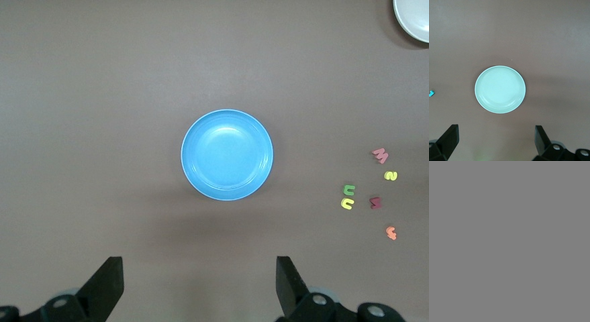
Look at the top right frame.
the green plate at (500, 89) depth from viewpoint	53.2cm.
